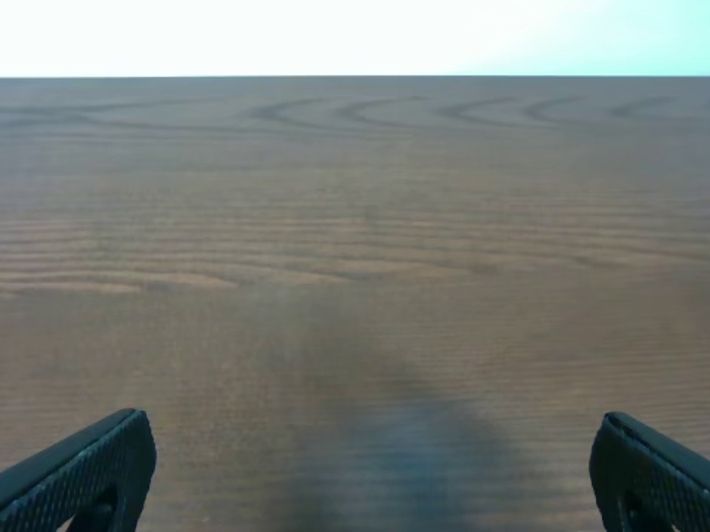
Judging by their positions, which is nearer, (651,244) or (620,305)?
(620,305)

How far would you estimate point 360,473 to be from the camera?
0.232 m

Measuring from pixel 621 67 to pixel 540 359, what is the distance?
0.525 metres

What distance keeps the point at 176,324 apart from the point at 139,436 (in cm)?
21.5

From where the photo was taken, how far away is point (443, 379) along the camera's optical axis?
272mm

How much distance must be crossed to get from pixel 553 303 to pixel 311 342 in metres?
0.162

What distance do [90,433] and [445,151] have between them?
0.424 meters

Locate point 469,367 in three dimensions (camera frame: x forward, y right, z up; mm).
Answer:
(278, 67, -59)

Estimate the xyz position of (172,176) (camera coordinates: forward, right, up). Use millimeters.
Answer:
(414, -156, 76)

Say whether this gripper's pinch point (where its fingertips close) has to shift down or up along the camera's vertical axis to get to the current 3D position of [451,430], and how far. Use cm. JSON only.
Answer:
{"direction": "down", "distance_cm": 5.2}

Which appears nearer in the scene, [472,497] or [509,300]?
[472,497]

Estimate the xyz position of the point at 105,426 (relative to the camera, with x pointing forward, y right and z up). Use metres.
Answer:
(0.083, -0.043, -0.028)

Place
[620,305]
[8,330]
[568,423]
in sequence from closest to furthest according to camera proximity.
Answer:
[568,423] < [8,330] < [620,305]

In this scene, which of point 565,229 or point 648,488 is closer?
point 648,488

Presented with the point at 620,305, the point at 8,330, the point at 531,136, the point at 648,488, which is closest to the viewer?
the point at 648,488

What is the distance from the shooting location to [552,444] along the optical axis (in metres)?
0.243

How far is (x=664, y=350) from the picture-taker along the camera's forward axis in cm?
28.8

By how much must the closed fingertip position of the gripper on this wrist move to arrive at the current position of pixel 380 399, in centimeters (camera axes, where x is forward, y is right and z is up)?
(16.6, 1.2, -3.9)

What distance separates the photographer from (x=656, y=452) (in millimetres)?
74

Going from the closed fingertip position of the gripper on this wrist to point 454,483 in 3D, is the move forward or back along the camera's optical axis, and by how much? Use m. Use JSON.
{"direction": "forward", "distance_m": 0.133}

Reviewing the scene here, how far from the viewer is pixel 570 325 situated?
302 millimetres

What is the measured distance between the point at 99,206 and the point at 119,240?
0.164 ft

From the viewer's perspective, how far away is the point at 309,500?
0.729 feet

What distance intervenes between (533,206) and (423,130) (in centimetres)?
14.9

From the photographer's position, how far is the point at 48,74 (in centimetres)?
57.7

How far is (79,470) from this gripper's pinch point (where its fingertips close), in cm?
4.9

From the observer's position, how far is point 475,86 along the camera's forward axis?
1.884 feet
